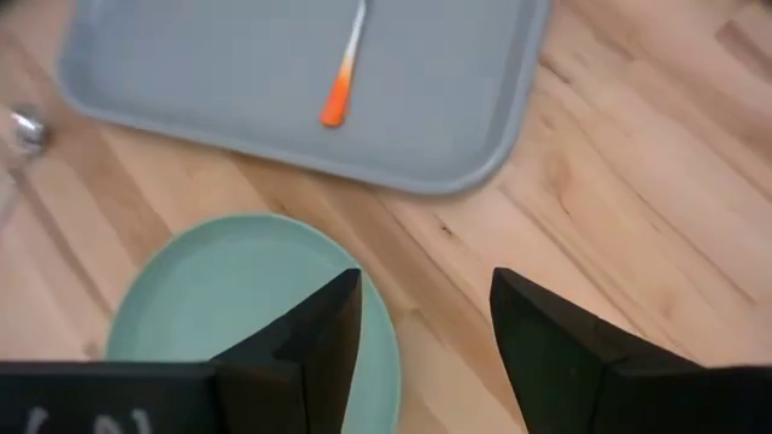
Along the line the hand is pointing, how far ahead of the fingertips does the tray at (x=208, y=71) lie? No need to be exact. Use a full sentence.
Measured along the approach axis, the fingertips are short of the tray at (x=208, y=71) by 31 centimetres.

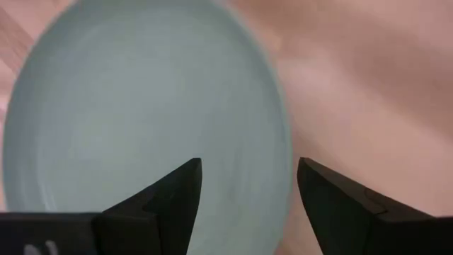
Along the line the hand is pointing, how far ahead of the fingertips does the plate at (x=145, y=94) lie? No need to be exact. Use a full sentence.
Measured along the approach axis, the fingertips are short of the plate at (x=145, y=94) by 10 centimetres.

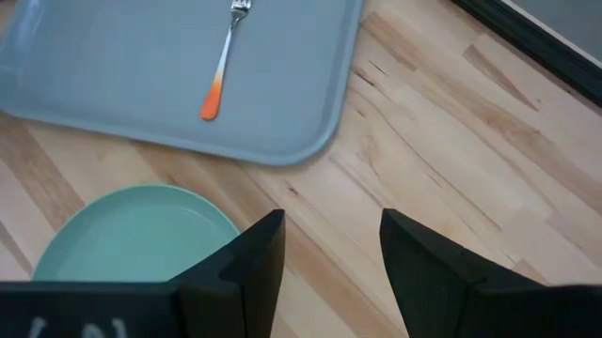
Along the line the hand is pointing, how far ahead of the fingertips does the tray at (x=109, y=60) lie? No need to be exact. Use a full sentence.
Measured along the approach axis, the fingertips are short of the tray at (x=109, y=60) by 33 centimetres.

